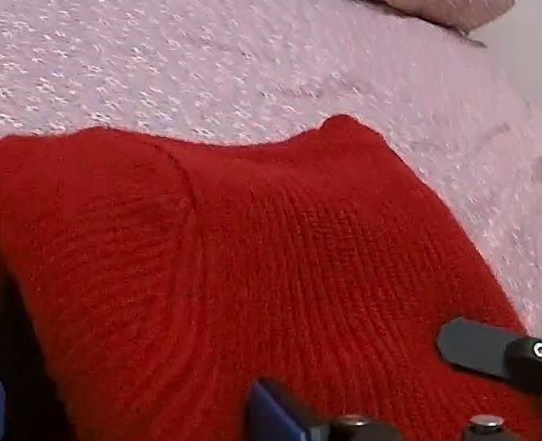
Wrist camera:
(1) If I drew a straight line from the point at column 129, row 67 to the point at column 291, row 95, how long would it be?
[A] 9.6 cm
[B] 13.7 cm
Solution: B
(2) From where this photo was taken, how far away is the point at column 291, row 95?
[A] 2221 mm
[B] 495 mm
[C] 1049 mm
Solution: B
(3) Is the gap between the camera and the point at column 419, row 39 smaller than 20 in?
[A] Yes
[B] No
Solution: B
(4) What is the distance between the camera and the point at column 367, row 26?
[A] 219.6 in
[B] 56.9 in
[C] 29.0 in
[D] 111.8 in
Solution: C
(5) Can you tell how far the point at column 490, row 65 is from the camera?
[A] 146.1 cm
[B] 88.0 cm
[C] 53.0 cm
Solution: B
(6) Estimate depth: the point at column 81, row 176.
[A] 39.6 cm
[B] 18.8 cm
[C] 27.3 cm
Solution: B
